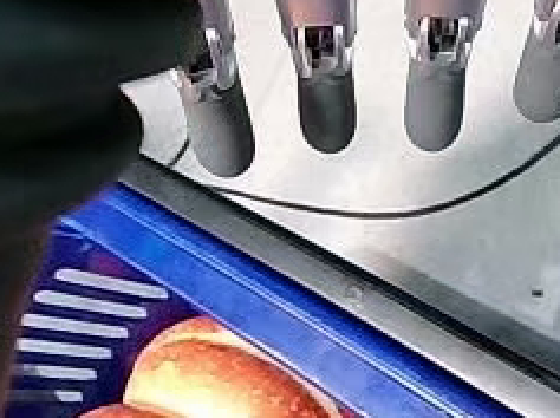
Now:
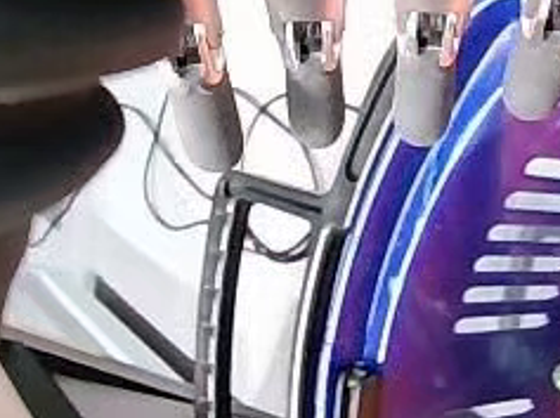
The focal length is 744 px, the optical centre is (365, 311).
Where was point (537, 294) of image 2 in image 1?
[72, 370]
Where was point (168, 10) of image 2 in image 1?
on the gripper
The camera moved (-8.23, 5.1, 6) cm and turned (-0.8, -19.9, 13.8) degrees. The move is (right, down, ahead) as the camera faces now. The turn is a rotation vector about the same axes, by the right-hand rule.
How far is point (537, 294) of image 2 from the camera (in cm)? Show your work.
Match in image 1: (72, 370)
Lens distortion: small
Corrected for the turn = (72, 370) rotated by (0.8, 19.9, -13.8) degrees = (362, 390)
Parallax in x = 362 - 537 = -175 px
Pixels from centre = 362 - 365 = -3 px
Depth = (focal length * move right - pixels from centre * move ahead) / parallax = (744 * (-8.23) - (-3) * 6) / (-175) = (-6123.12 - (-18)) / (-175) = -6105.12 / (-175) = 34.9 cm
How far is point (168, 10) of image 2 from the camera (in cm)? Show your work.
Match in image 1: it moves with the camera, so can't triangulate
Depth ≈ 6.0 cm
